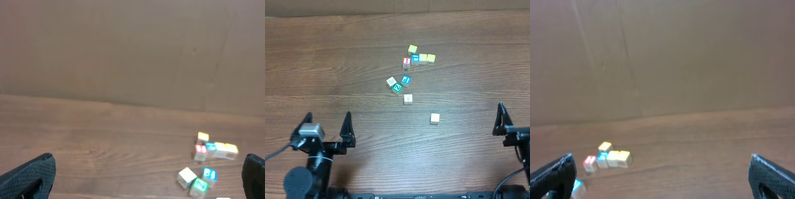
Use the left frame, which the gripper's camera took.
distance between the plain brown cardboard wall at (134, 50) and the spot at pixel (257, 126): 54.1cm
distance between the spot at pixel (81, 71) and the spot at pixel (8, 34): 24.5cm
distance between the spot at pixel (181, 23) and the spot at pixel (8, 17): 53.1cm
